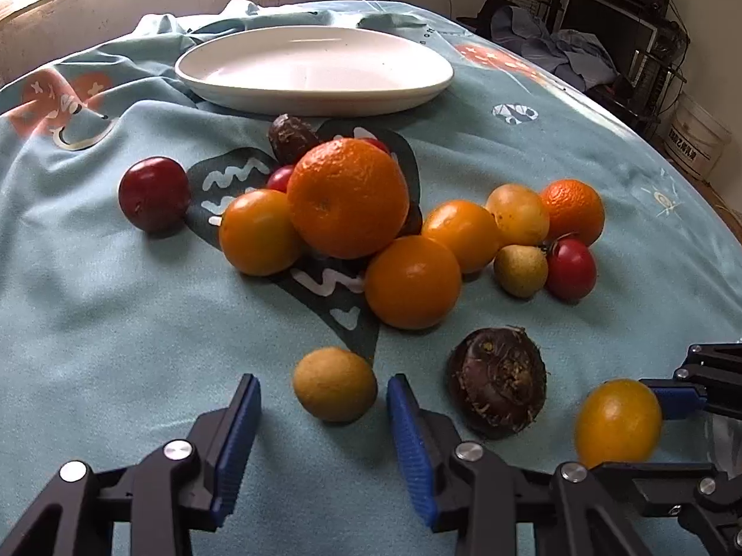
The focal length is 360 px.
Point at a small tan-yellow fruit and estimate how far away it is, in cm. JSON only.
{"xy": [335, 392], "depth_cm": 11.1}
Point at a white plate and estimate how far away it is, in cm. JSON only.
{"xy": [317, 68], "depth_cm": 32.0}
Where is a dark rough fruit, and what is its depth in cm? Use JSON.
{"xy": [498, 388], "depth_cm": 11.2}
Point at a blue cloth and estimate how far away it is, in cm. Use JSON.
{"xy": [45, 329], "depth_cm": 13.7}
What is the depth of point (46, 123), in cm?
23.8
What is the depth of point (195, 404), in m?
0.125
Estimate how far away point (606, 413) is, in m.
0.094
